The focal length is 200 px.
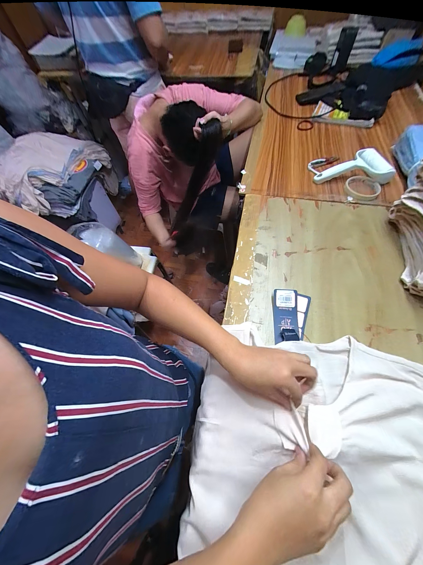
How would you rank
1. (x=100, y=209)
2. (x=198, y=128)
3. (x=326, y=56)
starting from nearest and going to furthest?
1. (x=198, y=128)
2. (x=326, y=56)
3. (x=100, y=209)

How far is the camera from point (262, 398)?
299mm

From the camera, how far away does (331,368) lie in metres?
0.346

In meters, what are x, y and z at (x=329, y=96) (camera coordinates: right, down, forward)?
(0.456, -0.720, 0.792)

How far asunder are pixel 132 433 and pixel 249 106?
957 mm

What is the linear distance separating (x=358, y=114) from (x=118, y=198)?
5.397 ft

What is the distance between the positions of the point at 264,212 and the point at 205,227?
0.674 metres

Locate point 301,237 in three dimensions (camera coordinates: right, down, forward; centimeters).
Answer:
(21.1, -10.6, 47.8)

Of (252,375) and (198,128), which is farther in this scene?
(198,128)

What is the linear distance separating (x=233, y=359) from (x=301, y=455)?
13.3 centimetres

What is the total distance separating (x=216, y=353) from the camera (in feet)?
0.937

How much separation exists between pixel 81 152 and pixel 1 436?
64.71 inches

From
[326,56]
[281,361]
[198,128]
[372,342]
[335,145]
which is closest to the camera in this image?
[281,361]

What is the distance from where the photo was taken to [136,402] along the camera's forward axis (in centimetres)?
19.5

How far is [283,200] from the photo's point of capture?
53.9 centimetres

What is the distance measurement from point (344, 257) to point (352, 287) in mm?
73

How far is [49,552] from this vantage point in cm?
12.6

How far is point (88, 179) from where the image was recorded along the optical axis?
127.4 cm

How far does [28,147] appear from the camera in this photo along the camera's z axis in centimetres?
118.6

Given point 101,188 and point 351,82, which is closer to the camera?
point 351,82

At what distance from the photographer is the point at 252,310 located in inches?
15.78

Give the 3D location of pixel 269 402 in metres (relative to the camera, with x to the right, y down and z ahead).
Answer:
(0.084, 0.173, 0.297)

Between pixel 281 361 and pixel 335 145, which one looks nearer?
pixel 281 361
